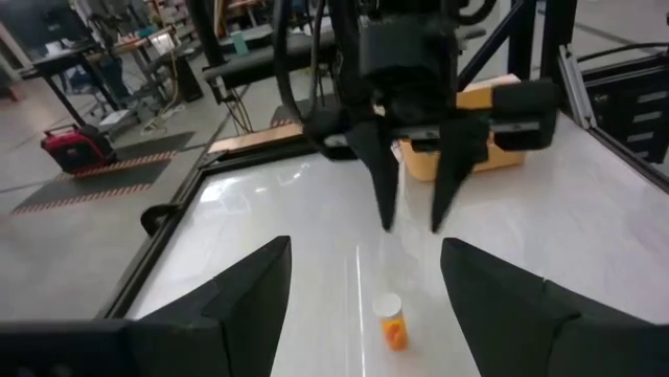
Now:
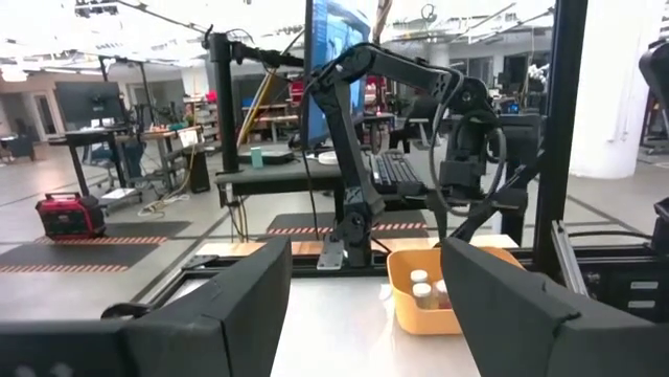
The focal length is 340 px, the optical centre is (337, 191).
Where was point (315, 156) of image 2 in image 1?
[301, 29]
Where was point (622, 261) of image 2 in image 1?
[632, 76]
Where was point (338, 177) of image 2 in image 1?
[329, 47]
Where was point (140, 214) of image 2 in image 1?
[143, 133]
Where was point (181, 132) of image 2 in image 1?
[153, 38]
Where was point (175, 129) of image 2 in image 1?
[145, 35]
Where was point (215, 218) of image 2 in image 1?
[217, 122]
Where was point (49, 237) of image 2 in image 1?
[67, 172]
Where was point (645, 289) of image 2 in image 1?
[652, 101]
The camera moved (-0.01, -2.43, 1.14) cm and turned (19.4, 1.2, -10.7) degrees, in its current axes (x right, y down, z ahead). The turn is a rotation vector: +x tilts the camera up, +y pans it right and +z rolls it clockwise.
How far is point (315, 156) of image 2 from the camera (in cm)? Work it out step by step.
Same point in image 1: (301, 29)
Lens distortion: small
With the camera's turn undone = (301, 29) rotated by (-19.4, -1.2, 10.7) degrees = (315, 150)
Shift in y = 150 - 156 = -6 px, too small to triangulate
Estimated depth ~ 114.0 cm
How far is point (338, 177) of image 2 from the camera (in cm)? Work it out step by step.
Same point in image 1: (329, 47)
Lens distortion: small
With the camera's turn undone = (329, 47) rotated by (-19.4, -1.2, 10.7) degrees = (337, 170)
Shift in y = 170 - 177 = -7 px, too small to triangulate
Estimated depth ~ 96.9 cm
